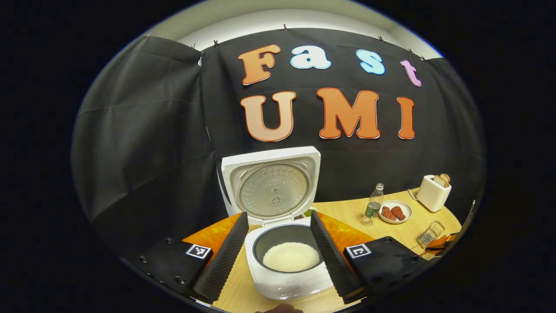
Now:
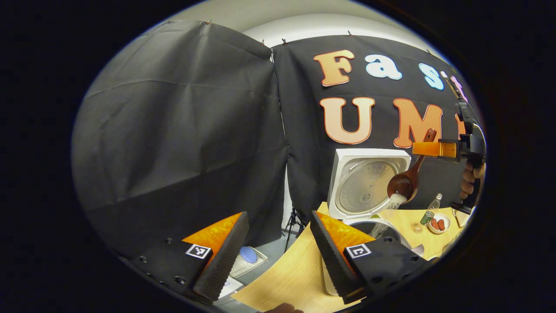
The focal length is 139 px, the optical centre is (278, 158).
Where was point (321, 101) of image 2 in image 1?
[242, 101]
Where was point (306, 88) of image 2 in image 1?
[229, 89]
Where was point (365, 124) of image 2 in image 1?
[287, 119]
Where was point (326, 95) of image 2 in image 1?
[247, 94]
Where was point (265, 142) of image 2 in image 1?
[188, 151]
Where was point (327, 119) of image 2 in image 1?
[248, 118]
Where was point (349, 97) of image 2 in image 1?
[270, 93]
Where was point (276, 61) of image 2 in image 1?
[203, 64]
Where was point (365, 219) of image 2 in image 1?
[288, 222]
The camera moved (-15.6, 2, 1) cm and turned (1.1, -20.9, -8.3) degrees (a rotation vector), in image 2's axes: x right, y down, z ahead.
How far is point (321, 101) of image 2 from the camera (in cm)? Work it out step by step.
In image 1: (242, 101)
Lens distortion: too large to triangulate
Depth ≈ 78.9 cm
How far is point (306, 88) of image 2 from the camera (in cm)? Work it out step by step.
In image 1: (229, 89)
Lens distortion: too large to triangulate
Depth ≈ 85.4 cm
